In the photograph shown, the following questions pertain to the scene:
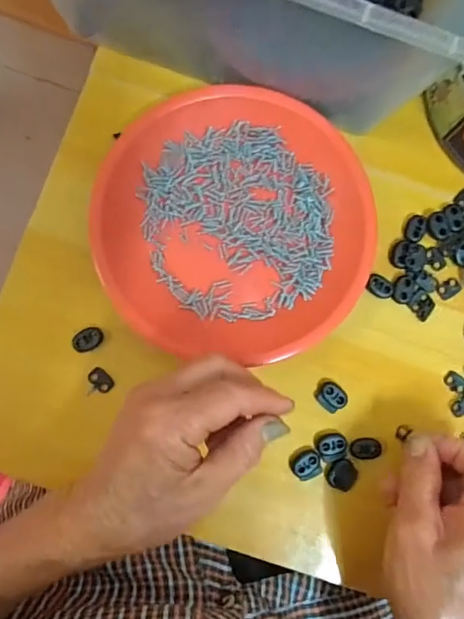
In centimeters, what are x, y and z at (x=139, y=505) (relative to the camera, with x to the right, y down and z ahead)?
(-4.6, 9.7, 23.9)

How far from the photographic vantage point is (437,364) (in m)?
0.36

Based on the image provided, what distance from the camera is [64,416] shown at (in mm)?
334

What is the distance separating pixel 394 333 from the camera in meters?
0.36

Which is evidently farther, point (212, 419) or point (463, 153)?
point (463, 153)

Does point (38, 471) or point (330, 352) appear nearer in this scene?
point (38, 471)

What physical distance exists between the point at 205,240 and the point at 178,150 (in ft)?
0.22

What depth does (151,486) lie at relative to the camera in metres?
0.24

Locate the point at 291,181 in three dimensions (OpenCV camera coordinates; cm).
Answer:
(4.5, -9.6, 36.2)

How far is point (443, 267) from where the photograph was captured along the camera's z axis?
36.9 centimetres

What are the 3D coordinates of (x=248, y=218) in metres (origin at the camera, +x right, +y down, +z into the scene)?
(0.012, -0.068, 0.359)

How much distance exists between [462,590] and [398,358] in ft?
0.50

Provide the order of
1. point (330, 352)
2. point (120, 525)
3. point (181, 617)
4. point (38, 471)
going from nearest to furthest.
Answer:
point (120, 525) < point (181, 617) < point (38, 471) < point (330, 352)

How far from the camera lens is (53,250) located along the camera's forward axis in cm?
34.8

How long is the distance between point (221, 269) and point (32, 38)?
2.901 ft

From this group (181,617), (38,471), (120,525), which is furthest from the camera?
(38,471)

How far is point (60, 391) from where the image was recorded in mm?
337

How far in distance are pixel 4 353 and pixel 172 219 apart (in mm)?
150

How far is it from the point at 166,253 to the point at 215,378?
0.12m

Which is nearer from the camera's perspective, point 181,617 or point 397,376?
point 181,617

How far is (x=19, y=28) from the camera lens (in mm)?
946

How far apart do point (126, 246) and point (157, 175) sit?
0.191 feet

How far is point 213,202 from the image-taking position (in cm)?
35.7
